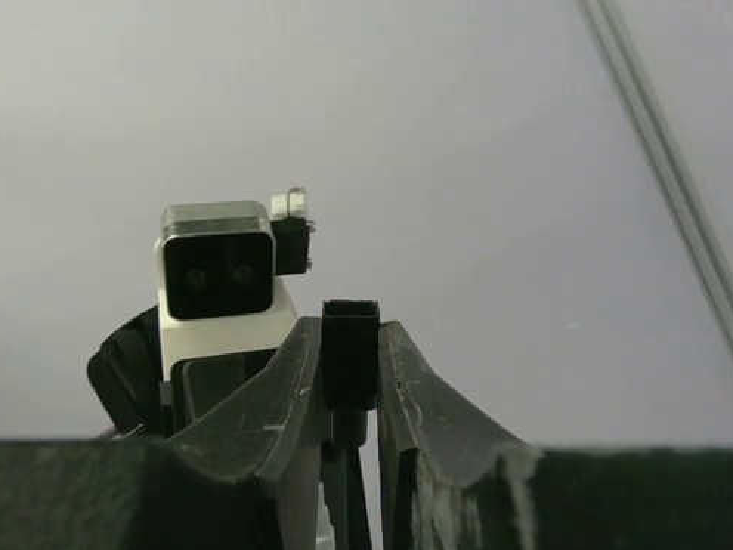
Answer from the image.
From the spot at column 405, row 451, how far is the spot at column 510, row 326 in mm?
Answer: Approximately 735 mm
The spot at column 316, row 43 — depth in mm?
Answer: Approximately 768 mm
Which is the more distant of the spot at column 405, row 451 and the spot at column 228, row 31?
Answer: The spot at column 228, row 31
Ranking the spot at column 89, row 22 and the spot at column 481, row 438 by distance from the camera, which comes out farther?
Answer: The spot at column 89, row 22
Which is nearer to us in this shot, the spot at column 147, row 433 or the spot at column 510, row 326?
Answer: The spot at column 147, row 433
